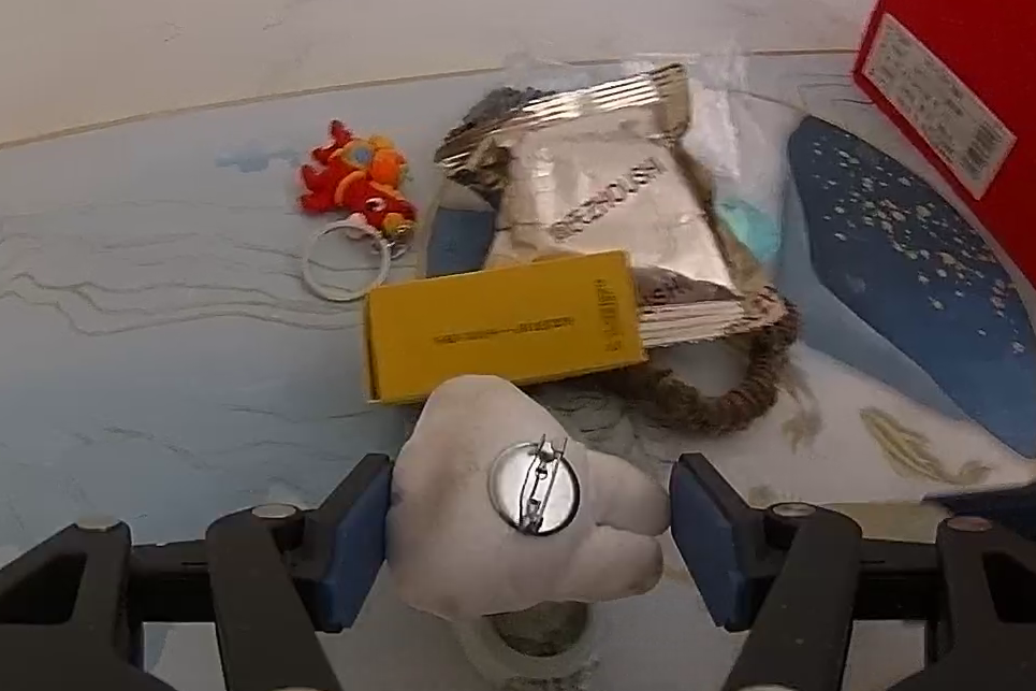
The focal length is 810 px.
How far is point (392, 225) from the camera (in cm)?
27.3
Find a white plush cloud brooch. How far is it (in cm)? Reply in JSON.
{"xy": [522, 516], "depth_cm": 13.3}
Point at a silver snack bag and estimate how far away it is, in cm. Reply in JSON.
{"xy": [608, 220], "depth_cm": 24.8}
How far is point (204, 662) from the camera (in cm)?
17.2
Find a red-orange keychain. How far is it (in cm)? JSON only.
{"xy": [361, 188], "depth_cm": 28.0}
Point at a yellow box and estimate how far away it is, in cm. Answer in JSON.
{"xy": [500, 344], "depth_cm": 20.8}
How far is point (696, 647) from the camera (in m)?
0.19
